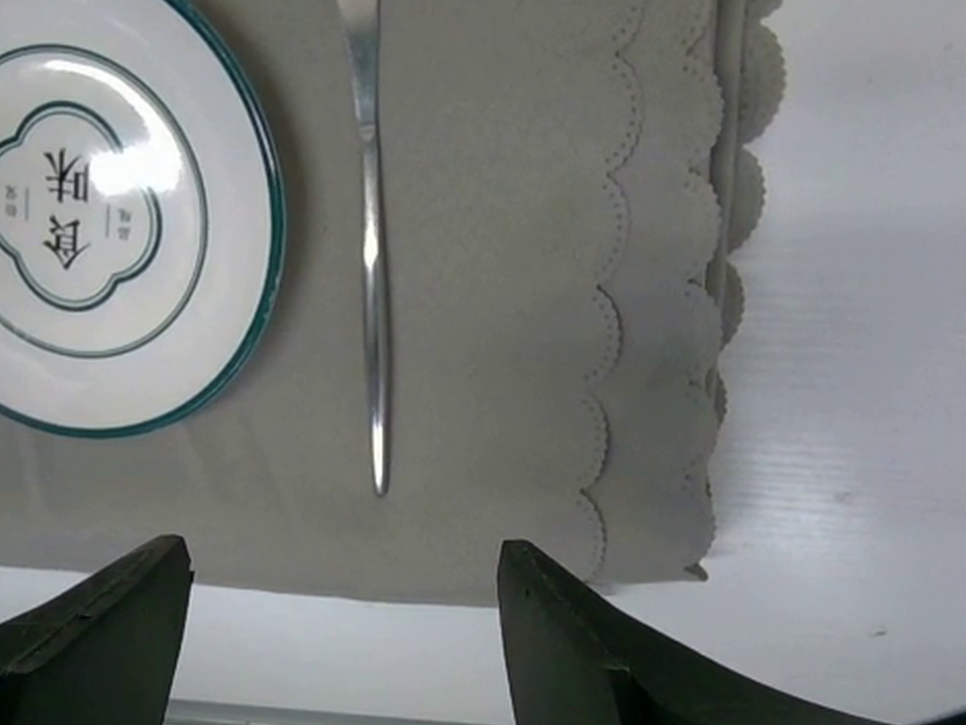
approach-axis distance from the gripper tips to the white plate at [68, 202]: 195 mm.
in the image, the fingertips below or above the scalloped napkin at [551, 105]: Below.
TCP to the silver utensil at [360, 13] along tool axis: 206 mm.
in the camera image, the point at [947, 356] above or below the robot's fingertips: Above.
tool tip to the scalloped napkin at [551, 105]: 189 mm.
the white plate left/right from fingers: Left by 114 mm.
